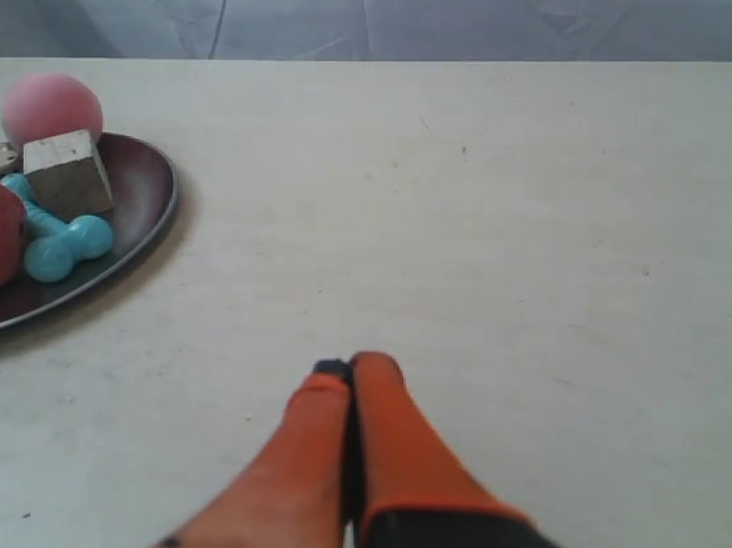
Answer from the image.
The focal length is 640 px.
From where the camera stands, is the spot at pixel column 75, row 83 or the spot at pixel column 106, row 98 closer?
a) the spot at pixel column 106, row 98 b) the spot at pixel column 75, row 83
b
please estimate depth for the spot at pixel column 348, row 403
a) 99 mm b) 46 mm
a
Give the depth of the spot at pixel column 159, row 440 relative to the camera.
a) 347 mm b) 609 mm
a
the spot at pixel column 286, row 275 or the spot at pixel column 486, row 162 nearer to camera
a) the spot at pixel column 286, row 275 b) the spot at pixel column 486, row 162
a
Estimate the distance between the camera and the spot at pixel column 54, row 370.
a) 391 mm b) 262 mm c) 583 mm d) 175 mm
a
